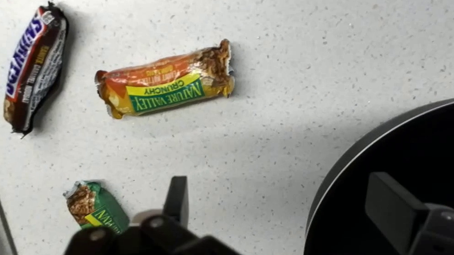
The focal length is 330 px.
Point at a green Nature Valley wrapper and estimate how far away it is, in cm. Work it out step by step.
Pixel: (95, 208)
Edges: (78, 222), (113, 196)
Size in pixels = √((113 − 78)² + (222 − 196)²) = 44 px
Physical size ≈ 4.3 cm
Depth = focal length × physical size / size in pixels = 330 × 4.3 / 44 = 32.2 cm
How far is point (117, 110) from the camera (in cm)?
30.7
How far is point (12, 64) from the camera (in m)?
0.292
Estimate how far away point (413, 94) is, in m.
0.287
